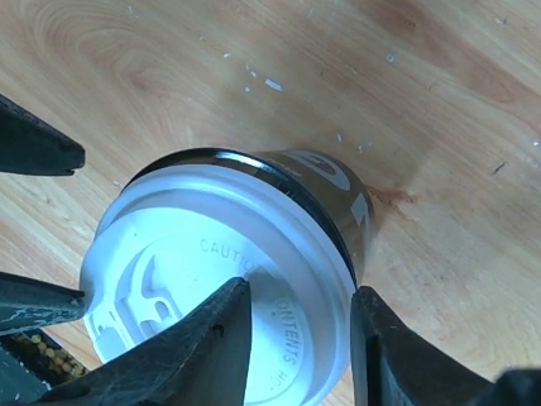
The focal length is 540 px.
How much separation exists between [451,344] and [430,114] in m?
0.107

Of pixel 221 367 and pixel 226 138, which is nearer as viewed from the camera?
pixel 221 367

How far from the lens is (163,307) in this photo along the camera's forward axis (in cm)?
16.3

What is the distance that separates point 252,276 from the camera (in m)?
0.147

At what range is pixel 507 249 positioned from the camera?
0.225m

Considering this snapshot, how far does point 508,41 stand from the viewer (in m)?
0.208

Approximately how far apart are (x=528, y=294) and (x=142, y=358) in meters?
0.190

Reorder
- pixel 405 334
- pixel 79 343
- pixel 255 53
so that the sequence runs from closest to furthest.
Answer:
pixel 405 334 → pixel 255 53 → pixel 79 343

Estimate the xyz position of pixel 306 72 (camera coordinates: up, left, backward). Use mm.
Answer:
(58, -17, -243)

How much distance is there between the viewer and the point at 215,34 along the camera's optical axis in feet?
0.838

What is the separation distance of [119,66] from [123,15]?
0.079 feet

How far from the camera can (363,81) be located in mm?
234

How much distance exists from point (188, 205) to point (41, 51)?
190 mm

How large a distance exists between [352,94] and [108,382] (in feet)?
0.599

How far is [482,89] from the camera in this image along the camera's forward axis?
21.5cm

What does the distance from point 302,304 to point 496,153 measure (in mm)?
123

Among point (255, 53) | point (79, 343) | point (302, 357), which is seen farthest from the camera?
point (79, 343)

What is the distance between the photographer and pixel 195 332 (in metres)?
0.104

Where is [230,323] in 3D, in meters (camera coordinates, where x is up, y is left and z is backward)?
(-0.026, 0.008, -0.118)

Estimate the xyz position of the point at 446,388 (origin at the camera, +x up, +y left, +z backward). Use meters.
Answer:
(-0.026, -0.025, -0.073)

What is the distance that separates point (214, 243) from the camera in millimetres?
149

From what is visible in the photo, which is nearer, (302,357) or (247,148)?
(302,357)

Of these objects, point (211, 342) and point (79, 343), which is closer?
point (211, 342)
